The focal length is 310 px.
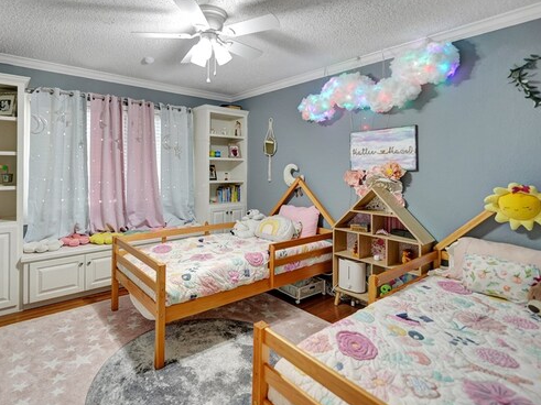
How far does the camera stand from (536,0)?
2.35 metres

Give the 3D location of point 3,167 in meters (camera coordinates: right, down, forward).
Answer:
(-2.80, -0.36, 3.03)

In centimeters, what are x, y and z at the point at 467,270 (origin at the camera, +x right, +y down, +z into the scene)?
(141, 49, 241)

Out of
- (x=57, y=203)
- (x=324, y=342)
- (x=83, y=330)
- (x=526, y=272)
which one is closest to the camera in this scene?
(x=324, y=342)

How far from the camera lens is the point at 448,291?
2.35 metres

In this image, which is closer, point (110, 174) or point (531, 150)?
point (531, 150)

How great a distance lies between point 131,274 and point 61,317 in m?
0.90

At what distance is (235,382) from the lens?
207 cm

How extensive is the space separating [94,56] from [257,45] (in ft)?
5.58

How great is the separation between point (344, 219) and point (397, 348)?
1906 millimetres

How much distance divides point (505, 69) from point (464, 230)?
1290mm

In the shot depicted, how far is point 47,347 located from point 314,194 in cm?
310

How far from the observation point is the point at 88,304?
314cm

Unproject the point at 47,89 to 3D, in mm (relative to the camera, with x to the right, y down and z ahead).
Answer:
(-2440, -1234, 3207)

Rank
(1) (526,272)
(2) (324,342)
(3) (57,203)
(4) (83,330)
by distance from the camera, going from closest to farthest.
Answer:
(2) (324,342) → (1) (526,272) → (4) (83,330) → (3) (57,203)

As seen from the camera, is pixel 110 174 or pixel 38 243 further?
pixel 110 174

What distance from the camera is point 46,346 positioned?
2349 mm

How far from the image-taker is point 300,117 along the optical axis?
406 centimetres

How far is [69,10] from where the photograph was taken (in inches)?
86.6

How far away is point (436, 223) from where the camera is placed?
301 cm

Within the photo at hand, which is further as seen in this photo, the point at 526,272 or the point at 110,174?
the point at 110,174

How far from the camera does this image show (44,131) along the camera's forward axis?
127 inches

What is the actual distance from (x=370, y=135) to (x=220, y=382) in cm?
266
